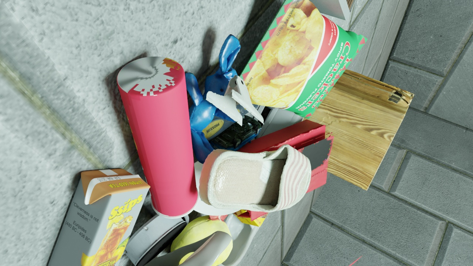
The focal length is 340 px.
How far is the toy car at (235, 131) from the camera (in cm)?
61.6
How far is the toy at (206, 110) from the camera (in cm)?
48.5
